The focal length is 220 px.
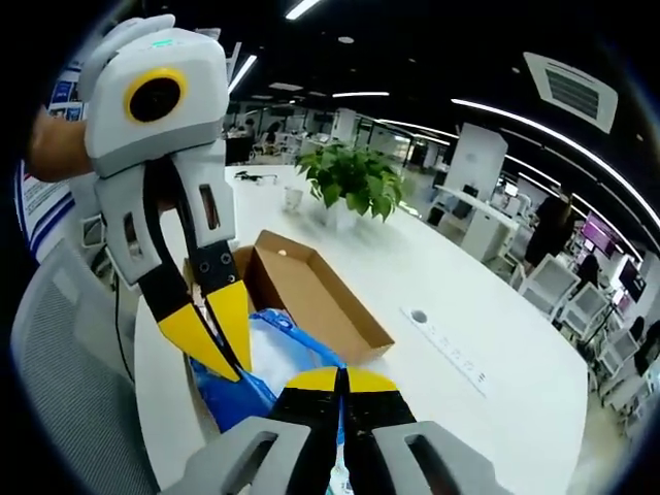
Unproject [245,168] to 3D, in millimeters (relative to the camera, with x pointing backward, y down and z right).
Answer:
(-1392, -711, -696)

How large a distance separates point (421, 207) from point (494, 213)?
1.808 meters

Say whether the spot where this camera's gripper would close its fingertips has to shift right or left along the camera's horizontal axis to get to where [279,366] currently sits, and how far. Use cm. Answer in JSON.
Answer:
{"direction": "left", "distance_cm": 4.4}

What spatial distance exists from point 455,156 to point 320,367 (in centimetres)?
604.3

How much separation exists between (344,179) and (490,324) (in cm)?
61.4

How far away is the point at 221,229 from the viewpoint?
0.318ft

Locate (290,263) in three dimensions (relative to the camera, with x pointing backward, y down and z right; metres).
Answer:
(-0.470, -0.003, -0.109)

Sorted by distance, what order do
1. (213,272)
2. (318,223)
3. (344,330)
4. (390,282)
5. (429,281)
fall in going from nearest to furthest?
(213,272) → (344,330) → (390,282) → (429,281) → (318,223)

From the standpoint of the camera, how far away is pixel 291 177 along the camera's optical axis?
1330mm

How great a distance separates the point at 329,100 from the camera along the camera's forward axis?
5.121m

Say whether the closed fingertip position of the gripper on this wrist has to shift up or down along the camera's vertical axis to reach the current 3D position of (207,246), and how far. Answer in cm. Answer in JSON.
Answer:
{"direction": "up", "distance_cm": 6.4}

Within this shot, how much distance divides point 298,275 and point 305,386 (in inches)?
14.65

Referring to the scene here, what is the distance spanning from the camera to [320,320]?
13.74 inches

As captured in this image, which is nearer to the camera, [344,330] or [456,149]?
[344,330]

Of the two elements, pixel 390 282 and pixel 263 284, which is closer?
pixel 263 284

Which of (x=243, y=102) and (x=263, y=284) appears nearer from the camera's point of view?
(x=263, y=284)

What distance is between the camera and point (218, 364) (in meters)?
0.084

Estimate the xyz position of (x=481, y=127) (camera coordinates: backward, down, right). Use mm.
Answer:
(-3794, -3435, 3505)

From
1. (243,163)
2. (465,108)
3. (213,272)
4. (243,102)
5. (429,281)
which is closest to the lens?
(213,272)

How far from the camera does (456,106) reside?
3.552m

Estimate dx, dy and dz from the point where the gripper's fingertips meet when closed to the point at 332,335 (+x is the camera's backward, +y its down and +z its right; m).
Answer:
(-0.205, 0.056, -0.024)

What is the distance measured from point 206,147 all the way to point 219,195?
0.098 feet

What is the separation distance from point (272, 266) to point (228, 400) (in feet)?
1.076

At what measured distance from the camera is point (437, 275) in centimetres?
66.5

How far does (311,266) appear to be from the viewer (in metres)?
0.519

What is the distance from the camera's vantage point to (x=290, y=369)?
0.109 metres

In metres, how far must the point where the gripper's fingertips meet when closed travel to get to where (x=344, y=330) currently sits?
0.256
